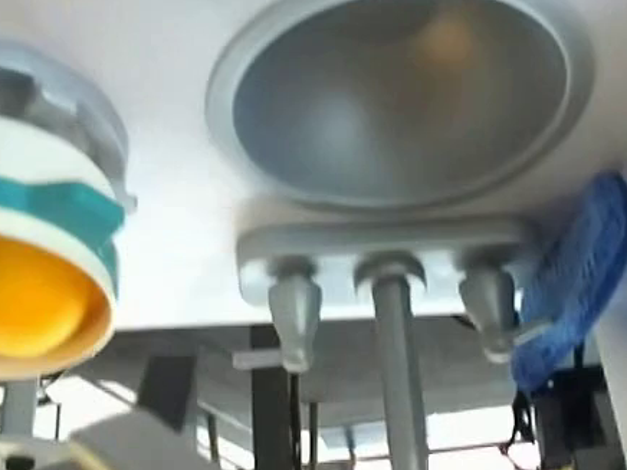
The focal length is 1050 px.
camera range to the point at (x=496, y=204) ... 20.8 inches
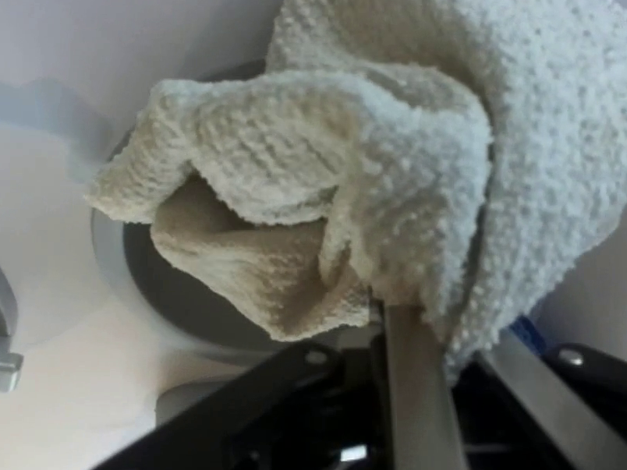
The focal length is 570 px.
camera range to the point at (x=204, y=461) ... 3.4 inches
